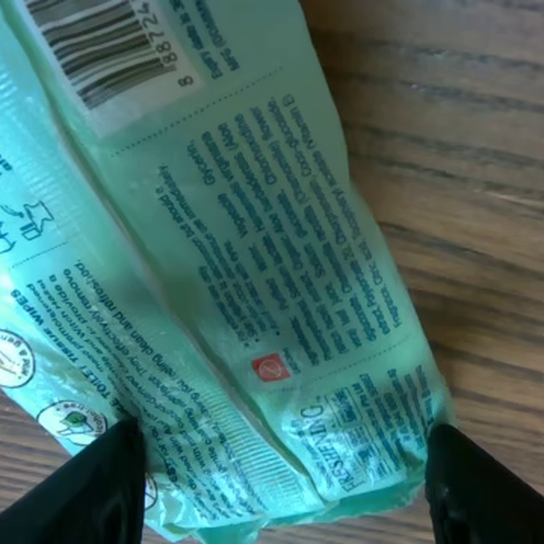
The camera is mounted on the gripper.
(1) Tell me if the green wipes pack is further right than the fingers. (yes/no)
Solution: No.
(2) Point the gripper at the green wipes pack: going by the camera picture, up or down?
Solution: Up.
